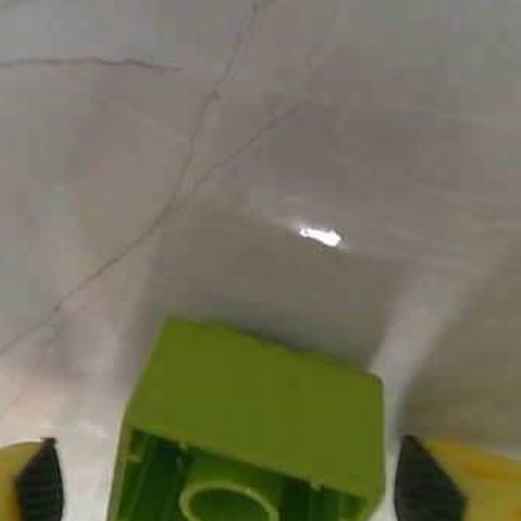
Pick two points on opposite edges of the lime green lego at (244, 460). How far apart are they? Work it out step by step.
Actual size ≈ 3.1 cm
Endpoints: (122, 421), (380, 504)
Apparent size = sqrt((380 - 122)^2 + (504 - 421)^2) = 271 px
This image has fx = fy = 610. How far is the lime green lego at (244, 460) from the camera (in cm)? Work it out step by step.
Depth = focal length * actual size / apparent size = 610 * 3.1 / 271 = 7.0 cm
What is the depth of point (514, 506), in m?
0.068
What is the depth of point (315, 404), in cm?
7.7
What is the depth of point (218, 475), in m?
0.076
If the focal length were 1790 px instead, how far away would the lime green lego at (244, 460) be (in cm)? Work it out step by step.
Depth = focal length * actual size / apparent size = 1790 * 3.1 / 271 = 20.5 cm
